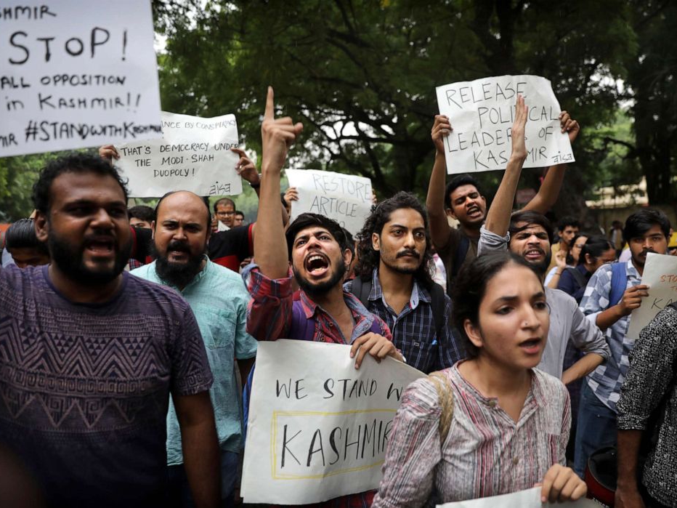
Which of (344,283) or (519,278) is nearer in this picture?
(519,278)

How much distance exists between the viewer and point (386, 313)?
3.30 metres

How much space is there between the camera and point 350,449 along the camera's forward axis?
2.74 metres

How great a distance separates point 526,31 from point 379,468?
1507 cm

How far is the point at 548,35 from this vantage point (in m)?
15.8

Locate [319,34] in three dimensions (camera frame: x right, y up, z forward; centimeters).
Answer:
(-41, 483, 1498)

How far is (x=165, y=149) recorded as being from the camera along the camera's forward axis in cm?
493

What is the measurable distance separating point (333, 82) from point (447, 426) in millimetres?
14982

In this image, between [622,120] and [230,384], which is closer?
[230,384]

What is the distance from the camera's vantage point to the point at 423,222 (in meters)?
3.54

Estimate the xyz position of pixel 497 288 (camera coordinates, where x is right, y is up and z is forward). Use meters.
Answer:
(0.50, -0.11, 2.14)

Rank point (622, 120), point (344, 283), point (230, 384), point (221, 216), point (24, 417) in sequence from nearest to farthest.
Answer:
point (24, 417), point (230, 384), point (344, 283), point (221, 216), point (622, 120)

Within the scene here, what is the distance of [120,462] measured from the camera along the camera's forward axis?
201 centimetres

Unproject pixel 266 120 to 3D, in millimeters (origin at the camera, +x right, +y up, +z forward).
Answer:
(-274, 506, 2576)

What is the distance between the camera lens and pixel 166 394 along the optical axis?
84.0 inches

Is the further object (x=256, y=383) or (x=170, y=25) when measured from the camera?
(x=170, y=25)

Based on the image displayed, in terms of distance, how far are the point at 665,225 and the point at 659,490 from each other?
8.19 ft

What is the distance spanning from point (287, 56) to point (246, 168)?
11226 millimetres

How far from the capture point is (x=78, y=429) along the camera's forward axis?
1.95 meters

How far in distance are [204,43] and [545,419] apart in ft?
44.2

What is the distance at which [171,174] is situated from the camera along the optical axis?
4953mm

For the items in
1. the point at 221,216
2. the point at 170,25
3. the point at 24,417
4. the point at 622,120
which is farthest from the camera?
the point at 622,120

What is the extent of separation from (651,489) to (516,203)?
14936 mm
